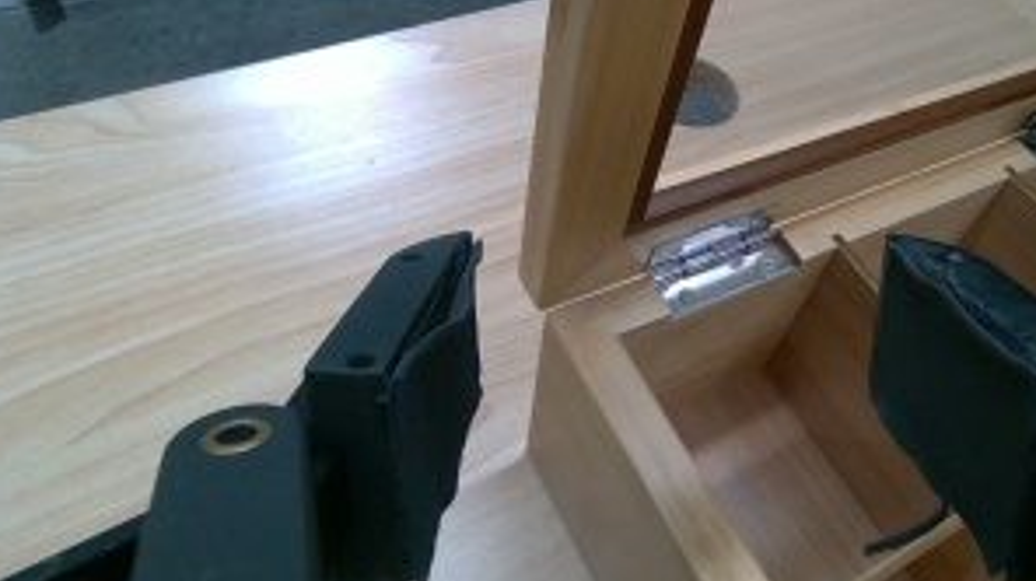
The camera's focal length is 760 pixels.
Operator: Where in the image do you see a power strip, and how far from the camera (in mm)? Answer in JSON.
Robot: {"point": null, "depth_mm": null}
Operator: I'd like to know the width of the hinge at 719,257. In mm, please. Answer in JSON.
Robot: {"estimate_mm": 16}
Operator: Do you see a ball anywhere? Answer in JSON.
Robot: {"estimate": false}
